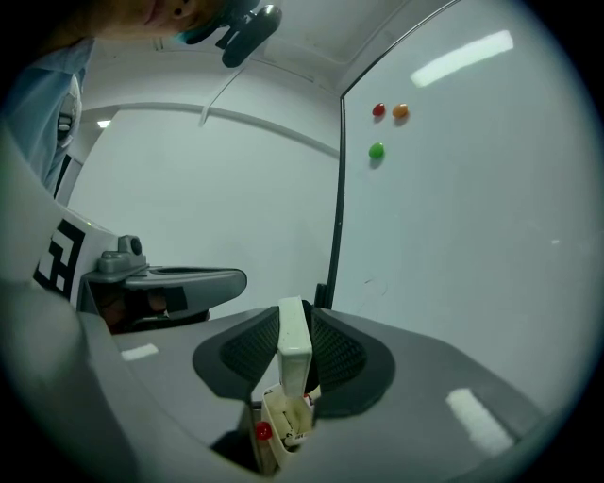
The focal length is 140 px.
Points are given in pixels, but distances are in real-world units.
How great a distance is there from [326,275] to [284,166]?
795 mm

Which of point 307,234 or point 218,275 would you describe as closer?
point 218,275

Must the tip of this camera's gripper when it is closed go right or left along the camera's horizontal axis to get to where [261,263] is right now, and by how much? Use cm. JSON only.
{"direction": "left", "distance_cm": 22.0}

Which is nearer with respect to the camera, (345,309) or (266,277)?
(345,309)

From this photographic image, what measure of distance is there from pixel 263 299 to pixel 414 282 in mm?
777

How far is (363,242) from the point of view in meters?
0.199

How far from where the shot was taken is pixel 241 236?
0.759 meters

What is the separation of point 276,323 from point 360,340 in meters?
0.066

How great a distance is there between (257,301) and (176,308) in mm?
747

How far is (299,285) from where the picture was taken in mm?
851

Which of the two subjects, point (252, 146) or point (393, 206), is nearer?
point (393, 206)

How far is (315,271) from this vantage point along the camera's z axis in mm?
902

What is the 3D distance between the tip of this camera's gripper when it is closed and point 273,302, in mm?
755

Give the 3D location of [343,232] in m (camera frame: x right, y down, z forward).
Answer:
(0.073, -0.013, 0.242)

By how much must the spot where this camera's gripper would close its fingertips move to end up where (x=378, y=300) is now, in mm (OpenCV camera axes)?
(102, 22, 50)

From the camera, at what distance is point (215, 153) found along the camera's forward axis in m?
0.744

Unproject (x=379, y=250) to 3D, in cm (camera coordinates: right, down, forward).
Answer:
(10.1, 1.3, 17.1)

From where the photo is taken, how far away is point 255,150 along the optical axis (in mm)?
845

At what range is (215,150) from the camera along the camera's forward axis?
745 mm

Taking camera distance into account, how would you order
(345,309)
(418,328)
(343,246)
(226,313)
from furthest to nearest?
1. (226,313)
2. (343,246)
3. (345,309)
4. (418,328)

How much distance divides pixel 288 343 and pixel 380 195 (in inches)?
8.14

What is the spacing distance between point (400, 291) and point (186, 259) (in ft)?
2.890

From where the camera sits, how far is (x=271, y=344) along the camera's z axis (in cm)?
9.2

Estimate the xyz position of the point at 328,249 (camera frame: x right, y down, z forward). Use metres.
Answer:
(0.182, 0.063, 0.958)

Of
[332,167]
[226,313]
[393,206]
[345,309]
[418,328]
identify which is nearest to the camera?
[418,328]

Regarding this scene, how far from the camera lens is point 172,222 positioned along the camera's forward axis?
2.038 feet

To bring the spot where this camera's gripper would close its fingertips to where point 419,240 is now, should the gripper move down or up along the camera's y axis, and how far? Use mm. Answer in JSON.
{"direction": "up", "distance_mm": 53}
